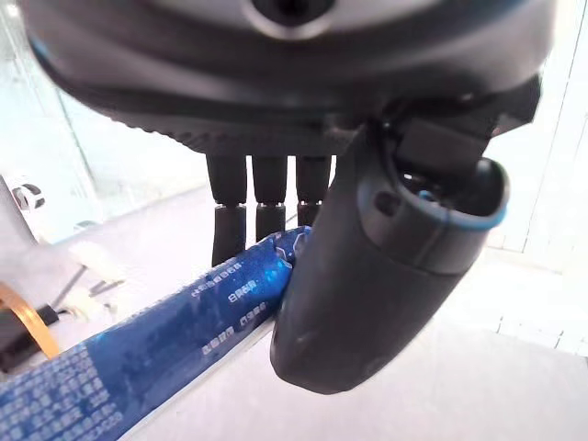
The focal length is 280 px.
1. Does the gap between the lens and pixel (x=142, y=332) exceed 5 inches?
No
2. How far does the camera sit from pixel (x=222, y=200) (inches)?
5.6 inches
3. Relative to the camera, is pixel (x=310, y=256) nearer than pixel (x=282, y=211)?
Yes
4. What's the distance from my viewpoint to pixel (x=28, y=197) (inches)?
13.5 inches
